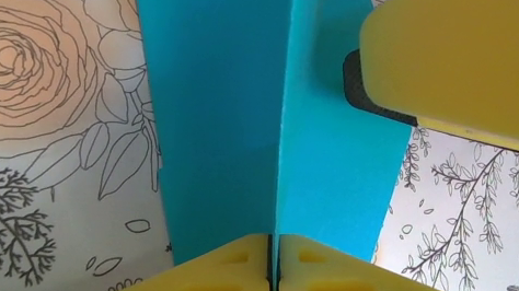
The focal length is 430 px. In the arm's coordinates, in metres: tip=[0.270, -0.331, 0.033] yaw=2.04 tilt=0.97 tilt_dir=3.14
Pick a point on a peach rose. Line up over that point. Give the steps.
Peach rose: pixel (10, 70)
Where the gripper would land: (235, 255)
Gap right in the picture ≈ -0.057 m
Gap up in the picture ≈ 0.038 m
Picture right, in the arm's axes = (cos(yaw), sin(yaw)) = (cos(2.04), sin(2.04)) = (-0.452, 0.892)
Picture up, in the arm's axes = (-sin(yaw), cos(yaw)) = (-0.892, -0.452)
Move = gap right × picture right + gap up × picture up = -0.057 × (-0.452, 0.892) + 0.038 × (-0.892, -0.452) = (-0.008, -0.068) m
Target = tip + move = (0.270, -0.331) + (-0.008, -0.068) = (0.262, -0.399) m
Distance to move = √((-0.008)² + (-0.068)²) = 0.068 m
Lined up to begin with (within 0.02 m)? 0.068 ≥ 0.02, so no
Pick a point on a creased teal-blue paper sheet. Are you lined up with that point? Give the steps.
Creased teal-blue paper sheet: pixel (255, 3)
Where the gripper would land: (235, 255)
Gap right in the picture ≈ 0.001 m
Gap up in the picture ≈ 0.070 m
Picture right, in the arm's axes = (cos(yaw), sin(yaw)) = (cos(2.04), sin(2.04)) = (-0.452, 0.892)
Picture up, in the arm's axes = (-sin(yaw), cos(yaw)) = (-0.892, -0.452)
Move = gap right × picture right + gap up × picture up = 0.001 × (-0.452, 0.892) + 0.070 × (-0.892, -0.452) = (-0.063, -0.031) m
Target = tip + move = (0.270, -0.331) + (-0.063, -0.031) = (0.207, -0.362) m
Distance to move = √((-0.063)² + (-0.031)²) = 0.070 m
Lined up (within 0.02 m)? 0.070 ≥ 0.02, so no
